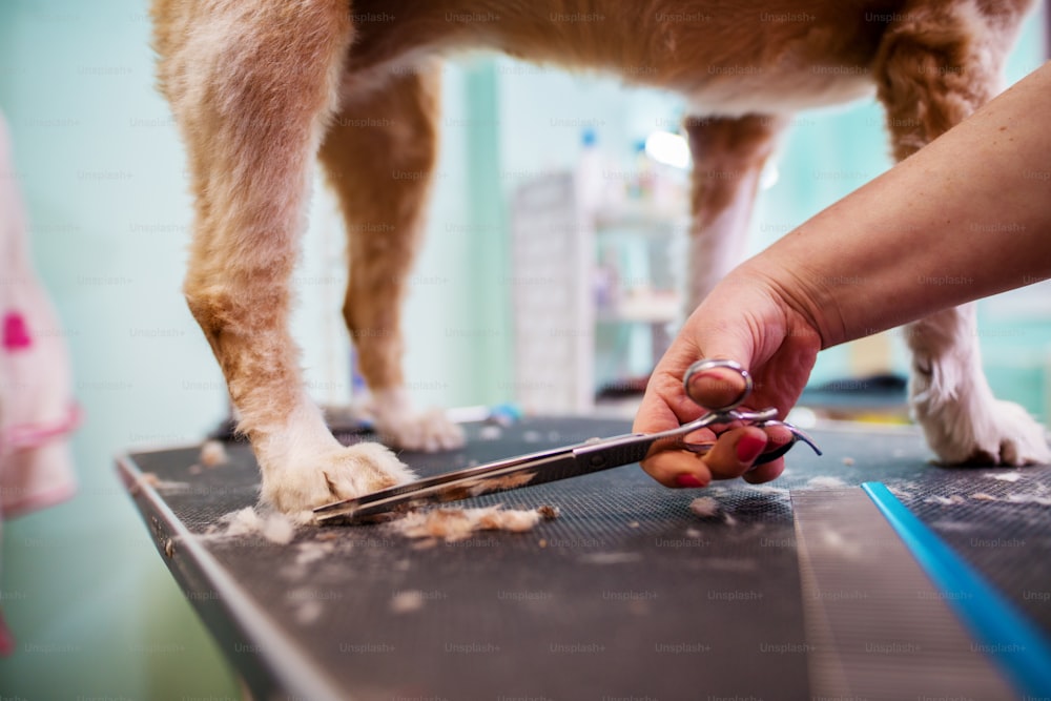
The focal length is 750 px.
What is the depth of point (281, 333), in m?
0.401
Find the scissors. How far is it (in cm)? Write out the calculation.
Position in the image: (567, 460)
Opposite edges: (318, 519), (777, 410)
Apparent size = sqrt((777 - 318)^2 + (519 - 410)^2) = 472 px
Actual size ≈ 19.5 cm
Depth = focal length * actual size / apparent size = 750 * 19.5 / 472 = 31.0 cm
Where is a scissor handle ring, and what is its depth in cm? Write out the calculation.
Position in the image: (713, 366)
Opposite edges: (683, 375), (750, 390)
Apparent size = sqrt((750 - 683)^2 + (390 - 375)^2) = 69 px
Actual size ≈ 2.7 cm
Depth = focal length * actual size / apparent size = 750 * 2.7 / 69 = 29.3 cm
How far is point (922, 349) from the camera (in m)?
0.440
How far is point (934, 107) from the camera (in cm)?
41.0
